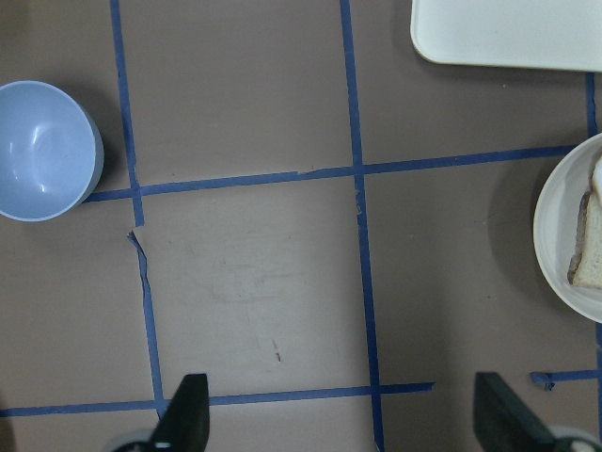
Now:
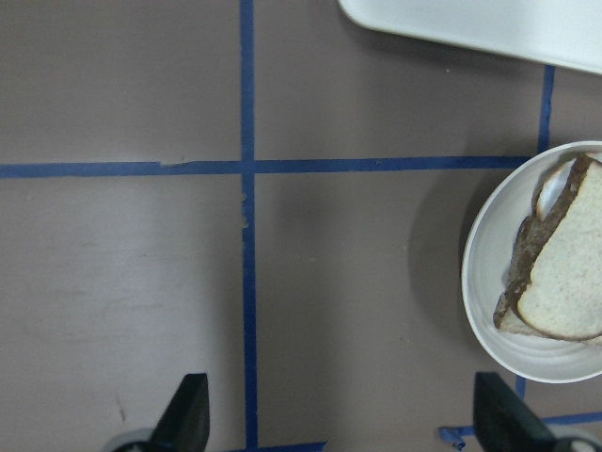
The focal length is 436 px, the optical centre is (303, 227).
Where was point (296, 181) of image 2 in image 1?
[395, 177]
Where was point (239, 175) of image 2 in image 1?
[352, 176]
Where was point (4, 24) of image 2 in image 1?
[200, 92]
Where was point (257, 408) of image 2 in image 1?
[375, 353]
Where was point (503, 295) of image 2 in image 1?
[574, 257]
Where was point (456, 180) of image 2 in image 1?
[521, 167]
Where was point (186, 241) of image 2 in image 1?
[318, 226]
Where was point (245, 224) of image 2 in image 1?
[359, 212]
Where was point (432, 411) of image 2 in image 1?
[520, 359]
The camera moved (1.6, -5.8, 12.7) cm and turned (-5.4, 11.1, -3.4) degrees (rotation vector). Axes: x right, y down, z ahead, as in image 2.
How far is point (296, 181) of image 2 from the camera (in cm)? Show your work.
In image 1: (395, 177)
Lens distortion: small
Corrected for the turn = (395, 177) rotated by (5.4, -11.1, 3.4) degrees = (314, 139)
Disparity in y = 139 − 181 = -42 px
Pixels from centre = 139 − 227 = -88 px
Depth = (focal length × move down − pixels from centre × move ahead) / disparity = (436 × (-5.8) − (-88) × 12.7) / (-42) = (-2528.8 − (-1117.6)) / (-42) = -1411.2 / (-42) = 33.6 cm
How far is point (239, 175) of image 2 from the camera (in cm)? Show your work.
In image 1: (352, 176)
Lens distortion: small
Corrected for the turn = (352, 176) rotated by (5.4, -11.1, 3.4) degrees = (272, 134)
Disparity in y = 134 − 175 = -41 px
Pixels from centre = 134 − 227 = -93 px
Depth = (focal length × move down − pixels from centre × move ahead) / disparity = (436 × (-5.8) − (-93) × 12.7) / (-41) = (-2528.8 − (-1181.1)) / (-41) = -1347.7 / (-41) = 32.9 cm
